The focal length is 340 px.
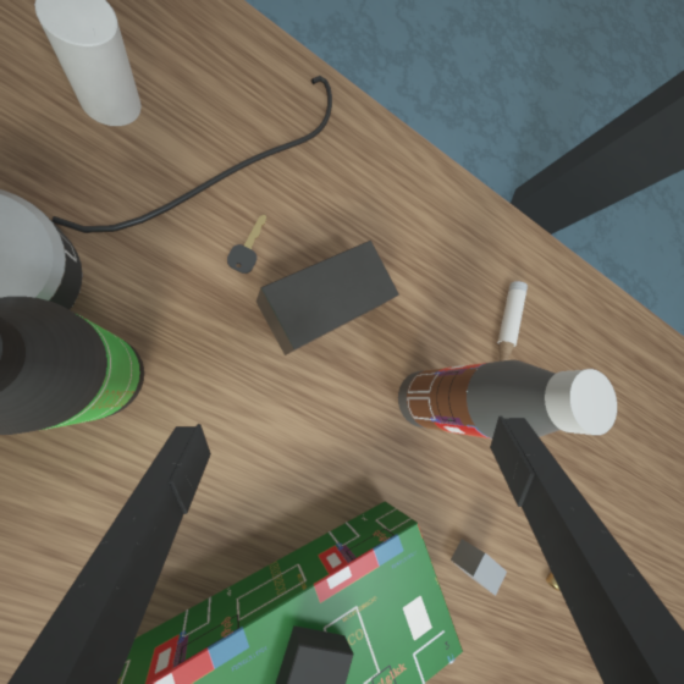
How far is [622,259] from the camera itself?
1.62m

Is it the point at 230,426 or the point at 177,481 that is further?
the point at 230,426

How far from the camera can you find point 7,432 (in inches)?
5.15

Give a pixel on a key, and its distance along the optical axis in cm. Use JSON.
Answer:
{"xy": [246, 251], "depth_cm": 26.2}

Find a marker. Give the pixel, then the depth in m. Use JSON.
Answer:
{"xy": [512, 319], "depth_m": 0.323}

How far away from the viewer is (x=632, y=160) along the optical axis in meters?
1.06

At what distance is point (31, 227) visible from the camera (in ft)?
0.63

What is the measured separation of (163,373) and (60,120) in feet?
0.62

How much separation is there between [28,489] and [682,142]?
1.51 m

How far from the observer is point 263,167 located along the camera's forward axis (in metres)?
0.28

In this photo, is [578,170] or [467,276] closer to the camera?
[467,276]

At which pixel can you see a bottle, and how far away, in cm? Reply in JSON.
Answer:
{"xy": [508, 396], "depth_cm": 18.3}

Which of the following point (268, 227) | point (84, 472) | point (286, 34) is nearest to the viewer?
point (84, 472)

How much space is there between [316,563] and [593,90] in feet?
8.03

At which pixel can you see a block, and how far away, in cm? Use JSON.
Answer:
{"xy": [479, 566], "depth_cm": 25.9}

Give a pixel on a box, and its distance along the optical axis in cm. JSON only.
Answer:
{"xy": [325, 296], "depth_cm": 24.0}

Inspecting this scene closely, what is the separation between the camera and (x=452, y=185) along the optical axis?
0.34m

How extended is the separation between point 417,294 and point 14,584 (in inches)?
13.06

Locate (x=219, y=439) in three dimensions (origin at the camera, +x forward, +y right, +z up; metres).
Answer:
(0.240, -0.086, -0.068)

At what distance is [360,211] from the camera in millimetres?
304

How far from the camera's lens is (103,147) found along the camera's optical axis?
0.24 metres

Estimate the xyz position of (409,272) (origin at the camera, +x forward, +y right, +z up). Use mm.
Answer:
(311, 61, 63)
